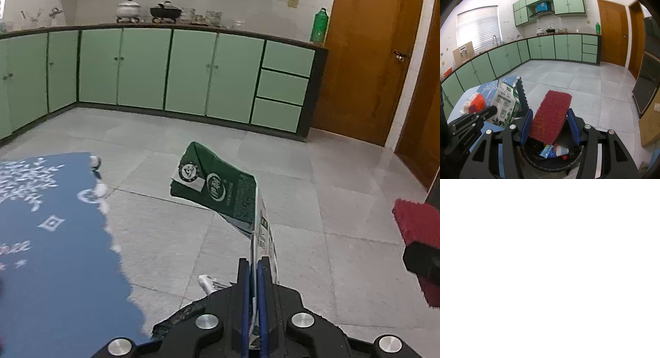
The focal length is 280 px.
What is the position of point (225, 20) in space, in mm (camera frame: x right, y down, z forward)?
(10, -1444, 2267)

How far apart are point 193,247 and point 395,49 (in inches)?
97.36

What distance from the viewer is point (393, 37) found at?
1.99 meters

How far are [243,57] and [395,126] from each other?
5.292 ft

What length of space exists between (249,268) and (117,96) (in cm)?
246.7

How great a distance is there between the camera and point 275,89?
199.0cm

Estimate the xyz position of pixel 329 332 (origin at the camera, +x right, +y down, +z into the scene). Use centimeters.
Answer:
(2.9, 4.2, 6.4)

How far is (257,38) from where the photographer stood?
6.059 ft

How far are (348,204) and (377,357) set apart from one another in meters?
1.49

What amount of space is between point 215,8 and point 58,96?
1.58 m

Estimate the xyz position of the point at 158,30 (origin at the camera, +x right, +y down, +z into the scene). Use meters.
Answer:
(-0.512, -1.160, 1.956)

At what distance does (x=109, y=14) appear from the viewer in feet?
7.88

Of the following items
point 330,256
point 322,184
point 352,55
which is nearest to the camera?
point 330,256

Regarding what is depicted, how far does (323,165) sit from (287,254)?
3.189 ft

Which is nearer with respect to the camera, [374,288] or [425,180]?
[374,288]

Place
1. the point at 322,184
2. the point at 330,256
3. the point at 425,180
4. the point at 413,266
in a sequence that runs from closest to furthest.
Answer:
the point at 413,266
the point at 330,256
the point at 322,184
the point at 425,180

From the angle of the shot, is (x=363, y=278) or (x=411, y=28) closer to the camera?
(x=363, y=278)

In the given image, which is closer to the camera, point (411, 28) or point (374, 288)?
point (374, 288)

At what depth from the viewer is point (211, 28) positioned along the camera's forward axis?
188.4cm

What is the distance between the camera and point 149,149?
168.9 centimetres

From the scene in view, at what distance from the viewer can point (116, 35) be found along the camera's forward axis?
6.657 feet

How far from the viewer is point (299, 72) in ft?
6.21

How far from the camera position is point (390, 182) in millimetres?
1720
